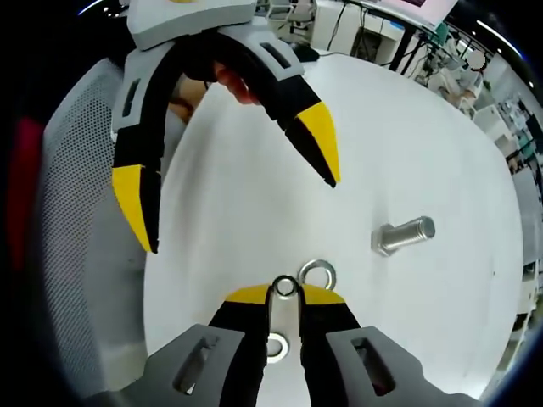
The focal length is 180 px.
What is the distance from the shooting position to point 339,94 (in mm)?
225

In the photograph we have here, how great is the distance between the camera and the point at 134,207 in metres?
0.070

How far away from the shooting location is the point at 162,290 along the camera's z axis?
0.453ft

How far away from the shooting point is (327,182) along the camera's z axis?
0.337 feet

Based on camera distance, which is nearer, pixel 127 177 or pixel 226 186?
pixel 127 177

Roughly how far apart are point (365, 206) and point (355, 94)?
0.634ft

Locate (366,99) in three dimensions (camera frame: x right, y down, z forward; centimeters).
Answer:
(14.0, -17.3, 22.6)

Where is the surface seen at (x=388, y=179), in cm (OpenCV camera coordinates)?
(12.8, -3.3, 18.1)

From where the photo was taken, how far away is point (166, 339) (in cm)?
12.1

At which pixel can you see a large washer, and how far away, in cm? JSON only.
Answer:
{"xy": [316, 275], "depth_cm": 14.8}

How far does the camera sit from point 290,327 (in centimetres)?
13.3

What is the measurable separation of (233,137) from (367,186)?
15.9 cm

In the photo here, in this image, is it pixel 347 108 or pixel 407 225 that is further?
pixel 347 108

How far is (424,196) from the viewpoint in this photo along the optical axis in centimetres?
17.7

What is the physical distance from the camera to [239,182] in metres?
0.174

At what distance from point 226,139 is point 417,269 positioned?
10.45 inches

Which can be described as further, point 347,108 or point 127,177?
point 347,108

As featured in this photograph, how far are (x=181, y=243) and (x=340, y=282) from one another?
153mm

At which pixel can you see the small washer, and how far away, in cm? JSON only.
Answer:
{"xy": [284, 286], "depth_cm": 13.5}
